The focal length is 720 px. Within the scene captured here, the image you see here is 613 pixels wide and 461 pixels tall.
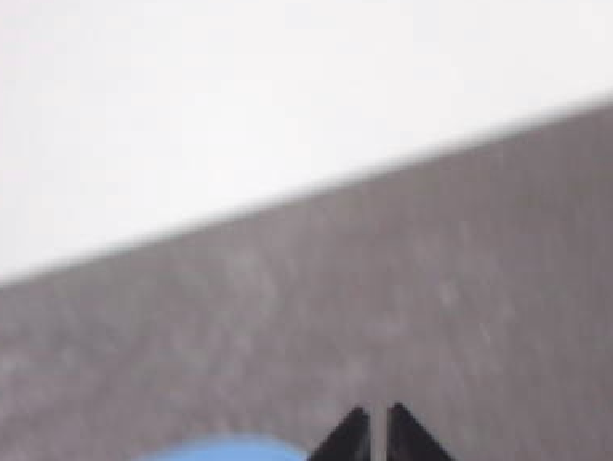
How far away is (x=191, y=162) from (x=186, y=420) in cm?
36.1

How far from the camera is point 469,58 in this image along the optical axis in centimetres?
68.8

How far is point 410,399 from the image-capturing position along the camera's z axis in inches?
15.98

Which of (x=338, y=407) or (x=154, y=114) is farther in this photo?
(x=154, y=114)

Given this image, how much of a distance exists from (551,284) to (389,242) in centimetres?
17.1

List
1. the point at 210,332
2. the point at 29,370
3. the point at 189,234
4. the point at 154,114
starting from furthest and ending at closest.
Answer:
the point at 189,234 → the point at 154,114 → the point at 29,370 → the point at 210,332

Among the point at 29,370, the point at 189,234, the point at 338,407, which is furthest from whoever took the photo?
the point at 189,234

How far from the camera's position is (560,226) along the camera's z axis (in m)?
0.52

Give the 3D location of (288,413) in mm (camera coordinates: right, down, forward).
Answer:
(-11, 112, 438)

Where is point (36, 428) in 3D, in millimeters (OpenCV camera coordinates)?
(-194, 143, 540)

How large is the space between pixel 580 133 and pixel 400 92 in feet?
0.58

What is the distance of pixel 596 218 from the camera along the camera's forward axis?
508mm

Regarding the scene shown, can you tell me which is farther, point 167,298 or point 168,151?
point 168,151

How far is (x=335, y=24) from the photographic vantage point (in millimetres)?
691

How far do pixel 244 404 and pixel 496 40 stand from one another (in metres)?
0.42

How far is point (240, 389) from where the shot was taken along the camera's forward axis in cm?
48.3

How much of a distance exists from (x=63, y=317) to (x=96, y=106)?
0.21m

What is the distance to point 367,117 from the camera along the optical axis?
2.391 ft

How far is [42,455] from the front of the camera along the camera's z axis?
0.50m

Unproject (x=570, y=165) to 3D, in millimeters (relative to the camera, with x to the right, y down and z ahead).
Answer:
(225, -56, 602)

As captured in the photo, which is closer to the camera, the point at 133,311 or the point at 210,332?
the point at 210,332

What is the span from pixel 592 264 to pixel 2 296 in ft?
2.15

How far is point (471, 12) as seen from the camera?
668 millimetres
